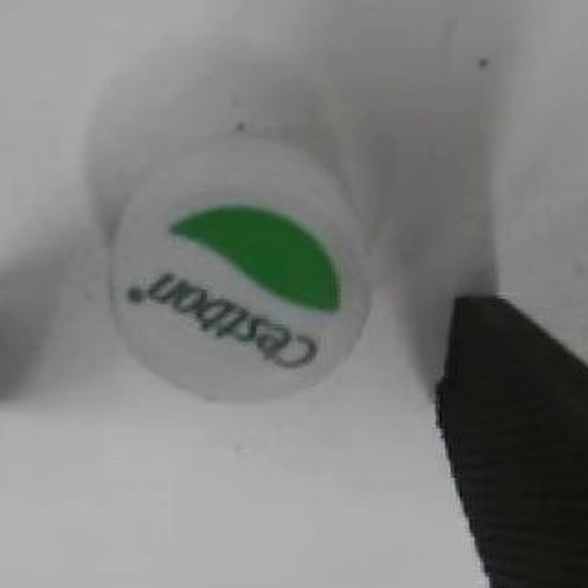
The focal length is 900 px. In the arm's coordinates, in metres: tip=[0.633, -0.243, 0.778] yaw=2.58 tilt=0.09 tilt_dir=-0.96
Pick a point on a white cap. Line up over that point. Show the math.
White cap: at (239, 268)
Spot straight below the gripper: (223, 373)
Gap right in the picture ≈ 0.003 m
Gap up in the picture ≈ 0.028 m
Picture right, in the arm's axes = (cos(yaw), sin(yaw)) = (cos(2.58), sin(2.58)) = (-0.846, 0.533)
Picture up, in the arm's axes = (-sin(yaw), cos(yaw)) = (-0.533, -0.846)
Move = gap right × picture right + gap up × picture up = 0.003 × (-0.846, 0.533) + 0.028 × (-0.533, -0.846) = (-0.017, -0.022) m
Goal = tip + move = (0.633, -0.243) + (-0.017, -0.022) = (0.616, -0.265) m
Length of the move = √((-0.017)² + (-0.022)²) = 0.028 m
Lined up already (within 0.02 m)? 0.028 ≥ 0.02, so no
